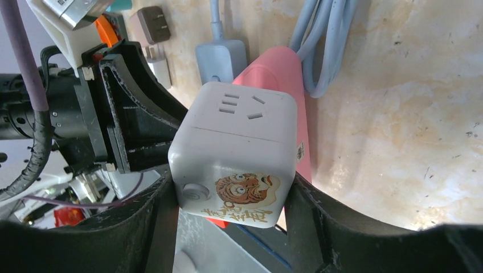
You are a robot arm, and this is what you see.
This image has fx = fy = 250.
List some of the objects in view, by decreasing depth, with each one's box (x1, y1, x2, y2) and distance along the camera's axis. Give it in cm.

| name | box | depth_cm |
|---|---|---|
| light blue power plug | [195, 0, 248, 84] | 22.6 |
| pink power strip | [232, 46, 312, 183] | 16.0 |
| coiled light blue cable | [290, 0, 358, 98] | 14.2 |

